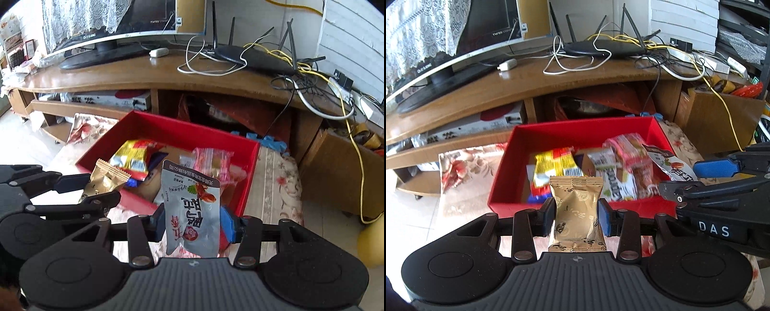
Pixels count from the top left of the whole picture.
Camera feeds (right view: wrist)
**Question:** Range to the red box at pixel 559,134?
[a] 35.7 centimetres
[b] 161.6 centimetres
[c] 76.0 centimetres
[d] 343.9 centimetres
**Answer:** a

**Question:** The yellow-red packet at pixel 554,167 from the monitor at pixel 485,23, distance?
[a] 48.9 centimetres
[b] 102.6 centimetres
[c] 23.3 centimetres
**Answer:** a

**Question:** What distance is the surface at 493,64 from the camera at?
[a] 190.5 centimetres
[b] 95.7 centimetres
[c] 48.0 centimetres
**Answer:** c

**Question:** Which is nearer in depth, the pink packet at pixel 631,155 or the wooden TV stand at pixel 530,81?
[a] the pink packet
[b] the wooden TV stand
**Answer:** a

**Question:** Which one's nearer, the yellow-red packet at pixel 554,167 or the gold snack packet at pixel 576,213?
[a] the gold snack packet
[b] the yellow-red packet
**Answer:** a

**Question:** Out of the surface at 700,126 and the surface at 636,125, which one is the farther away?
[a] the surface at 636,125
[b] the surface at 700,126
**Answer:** b

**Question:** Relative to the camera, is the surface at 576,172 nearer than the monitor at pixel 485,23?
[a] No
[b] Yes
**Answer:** b

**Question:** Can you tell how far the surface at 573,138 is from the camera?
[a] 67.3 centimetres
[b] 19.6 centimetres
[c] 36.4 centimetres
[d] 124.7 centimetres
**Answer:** c

